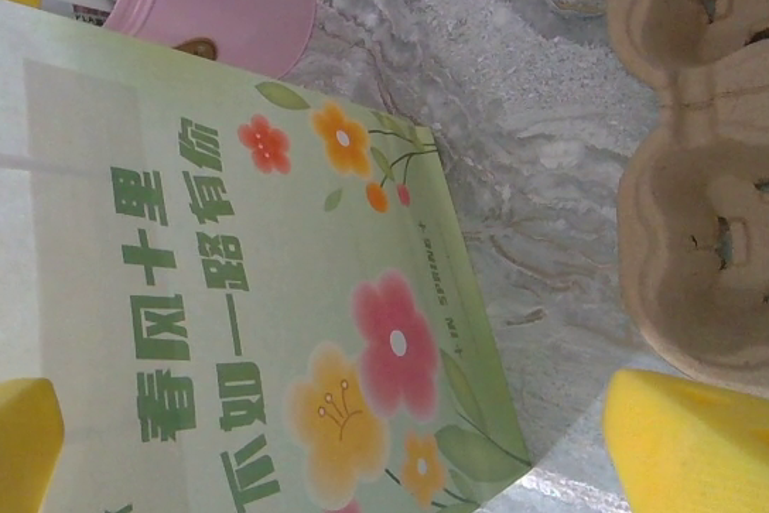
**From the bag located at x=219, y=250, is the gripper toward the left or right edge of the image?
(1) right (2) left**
1

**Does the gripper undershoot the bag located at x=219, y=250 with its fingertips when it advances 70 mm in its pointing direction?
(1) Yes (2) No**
1

